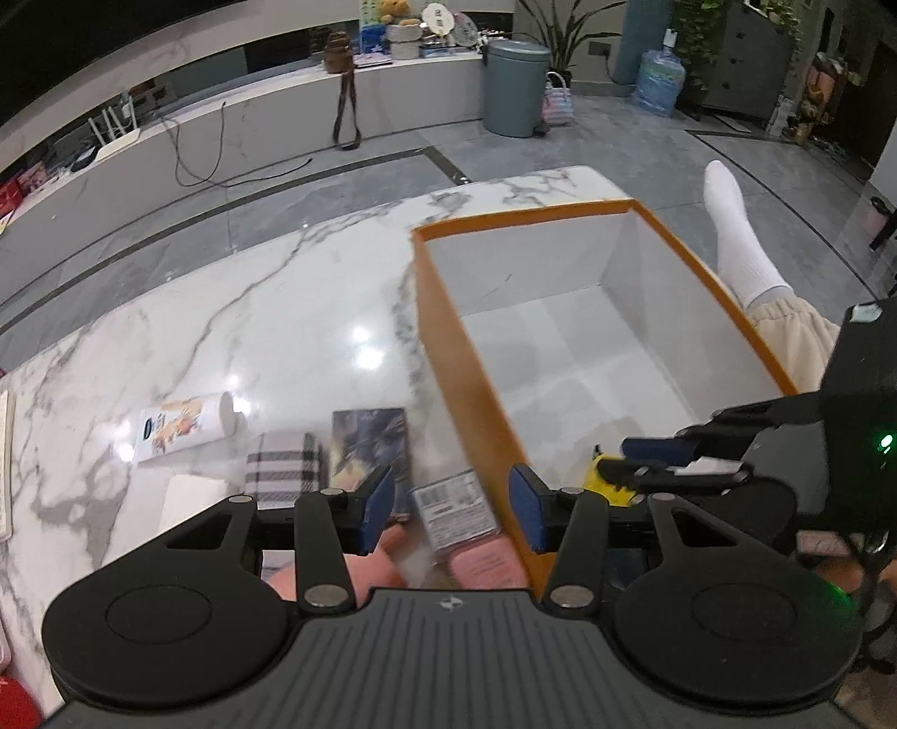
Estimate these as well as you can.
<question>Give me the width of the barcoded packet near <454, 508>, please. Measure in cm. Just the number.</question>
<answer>4.2</answer>
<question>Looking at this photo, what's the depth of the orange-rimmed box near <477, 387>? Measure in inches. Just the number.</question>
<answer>9.4</answer>
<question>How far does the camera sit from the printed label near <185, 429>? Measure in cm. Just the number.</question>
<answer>29.4</answer>
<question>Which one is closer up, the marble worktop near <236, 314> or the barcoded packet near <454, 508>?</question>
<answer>barcoded packet</answer>
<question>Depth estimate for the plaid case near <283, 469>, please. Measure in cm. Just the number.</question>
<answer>28.4</answer>
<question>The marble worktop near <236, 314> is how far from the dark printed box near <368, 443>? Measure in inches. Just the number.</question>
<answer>8.8</answer>
